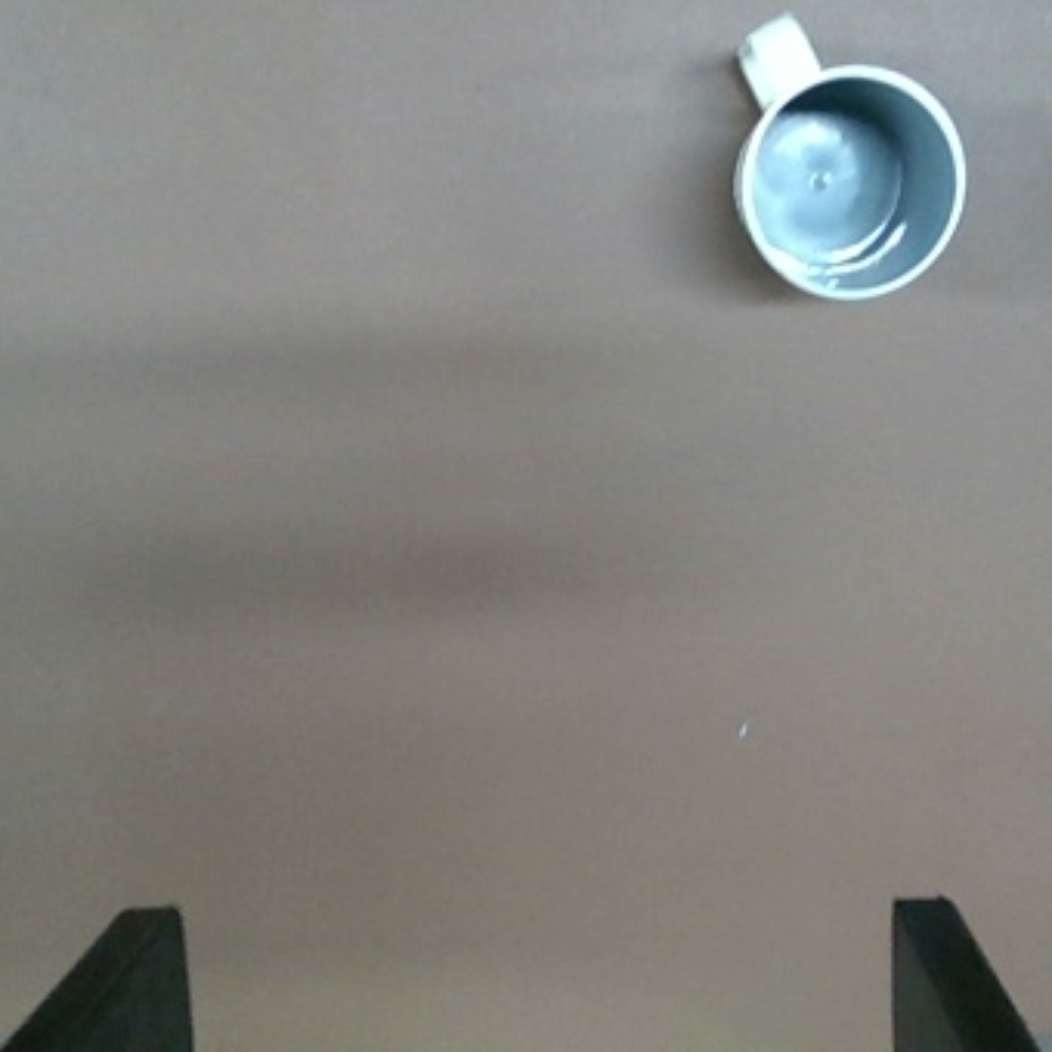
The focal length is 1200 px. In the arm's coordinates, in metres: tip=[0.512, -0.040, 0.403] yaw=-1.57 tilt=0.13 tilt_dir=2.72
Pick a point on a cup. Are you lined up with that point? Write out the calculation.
Cup: pixel (852, 162)
Where the gripper would land: (636, 413)
Error right in the image ~ 0.095 m
Error up in the image ~ 0.111 m
Image right, in the arm's axes = (cos(yaw), sin(yaw)) = (cos(-1.57), sin(-1.57)) = (0.001, -1.000)
Image up, in the arm's axes = (-sin(yaw), cos(yaw)) = (1.000, 0.001)
Move = error right * image right + error up * image up = 0.095 * (0.001, -1.000) + 0.111 * (1.000, 0.001) = (0.111, -0.095) m
Target = tip + move = (0.512, -0.040) + (0.111, -0.095) = (0.623, -0.135) m
Length of the move = sqrt(0.111**2 + (-0.095)**2) = 0.146 m
Lined up (within 0.02 m)? 0.146 >= 0.02, so no
